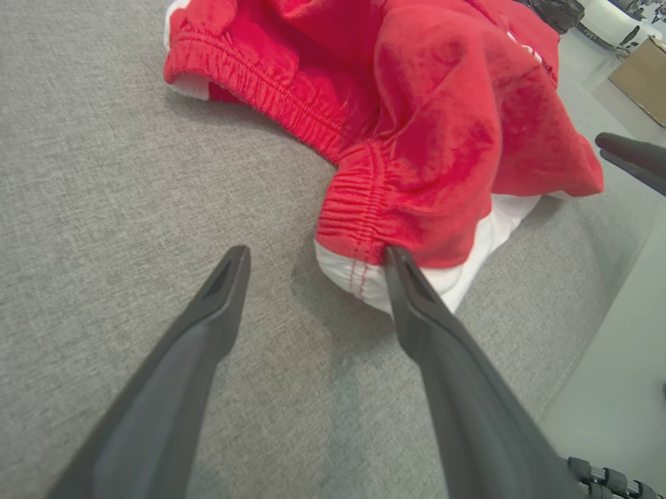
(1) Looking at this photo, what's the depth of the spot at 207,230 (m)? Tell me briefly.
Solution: The distance between the lens and the spot at 207,230 is 0.127 m.
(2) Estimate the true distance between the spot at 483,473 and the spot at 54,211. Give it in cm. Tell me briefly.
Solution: The distance separating the spot at 483,473 and the spot at 54,211 is roughly 13.9 cm.
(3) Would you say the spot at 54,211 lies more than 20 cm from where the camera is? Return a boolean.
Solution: false
